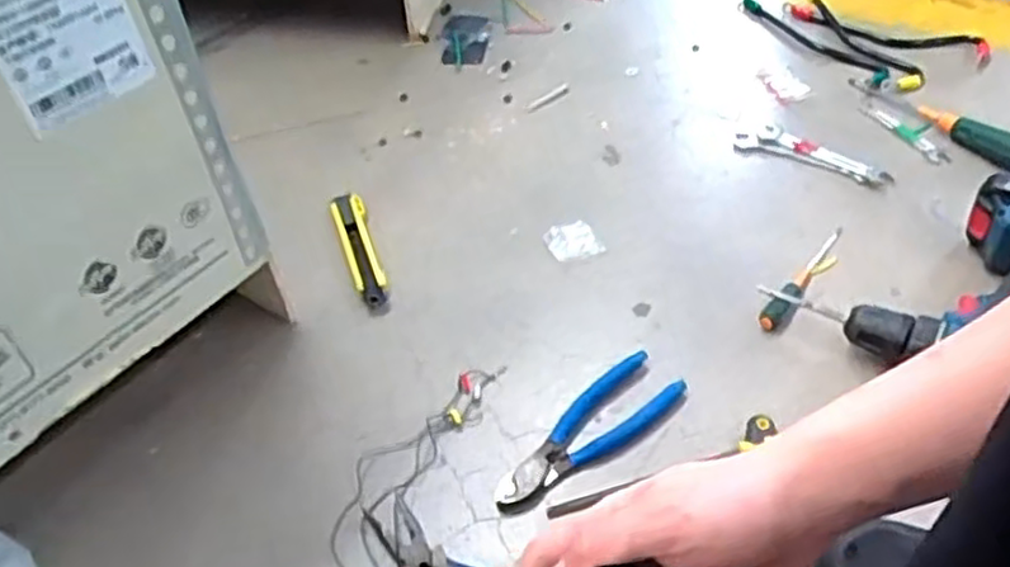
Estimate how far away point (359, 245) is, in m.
0.796
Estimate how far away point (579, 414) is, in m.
0.641
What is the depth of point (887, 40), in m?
1.050
